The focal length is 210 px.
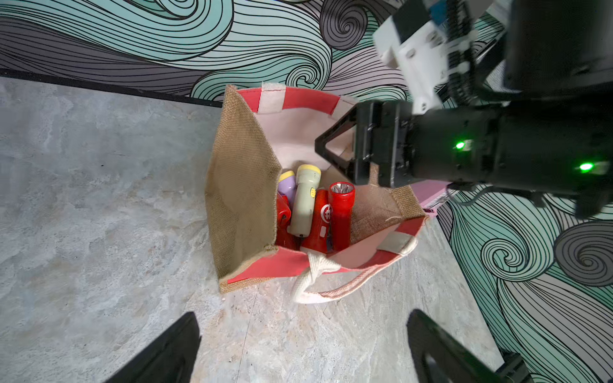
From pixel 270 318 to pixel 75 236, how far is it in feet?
1.050

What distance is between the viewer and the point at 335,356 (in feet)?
1.284

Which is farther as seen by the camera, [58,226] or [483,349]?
[483,349]

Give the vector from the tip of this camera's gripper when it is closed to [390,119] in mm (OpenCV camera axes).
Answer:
(71, -108, 78)

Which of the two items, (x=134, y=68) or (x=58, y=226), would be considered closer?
(x=58, y=226)

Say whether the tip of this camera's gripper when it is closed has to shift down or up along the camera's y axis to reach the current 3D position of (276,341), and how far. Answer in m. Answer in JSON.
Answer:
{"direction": "down", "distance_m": 0.182}

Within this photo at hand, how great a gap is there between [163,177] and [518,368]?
0.957m

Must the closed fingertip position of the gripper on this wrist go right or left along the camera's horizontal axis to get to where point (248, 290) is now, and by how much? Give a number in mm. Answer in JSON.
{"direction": "left", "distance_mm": 95}

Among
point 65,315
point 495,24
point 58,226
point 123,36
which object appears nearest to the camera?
point 65,315

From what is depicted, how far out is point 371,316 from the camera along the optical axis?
45.6 cm

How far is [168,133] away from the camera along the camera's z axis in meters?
0.442

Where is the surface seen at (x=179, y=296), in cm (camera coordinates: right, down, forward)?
(-19.2, 14.8, 33.6)

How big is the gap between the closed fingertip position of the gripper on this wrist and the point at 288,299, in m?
0.333

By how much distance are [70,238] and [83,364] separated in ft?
0.528

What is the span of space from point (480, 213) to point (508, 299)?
0.236m

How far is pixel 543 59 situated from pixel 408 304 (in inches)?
20.28

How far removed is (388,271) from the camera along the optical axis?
52.3 centimetres

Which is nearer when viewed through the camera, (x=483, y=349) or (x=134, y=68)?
(x=134, y=68)

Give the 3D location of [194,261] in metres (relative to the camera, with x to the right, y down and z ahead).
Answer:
(-0.182, 0.105, 0.364)

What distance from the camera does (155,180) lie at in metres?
0.392

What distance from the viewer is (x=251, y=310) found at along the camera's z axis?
0.368m

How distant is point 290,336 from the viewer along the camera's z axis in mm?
376

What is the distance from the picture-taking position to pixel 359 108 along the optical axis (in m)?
0.185

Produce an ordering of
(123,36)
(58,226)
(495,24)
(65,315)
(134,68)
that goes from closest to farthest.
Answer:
1. (65,315)
2. (58,226)
3. (123,36)
4. (134,68)
5. (495,24)

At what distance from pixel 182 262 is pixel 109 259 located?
0.098m

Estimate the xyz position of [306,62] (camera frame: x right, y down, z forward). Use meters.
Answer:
(0.011, -0.308, 0.532)

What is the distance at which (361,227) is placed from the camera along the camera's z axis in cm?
38.5
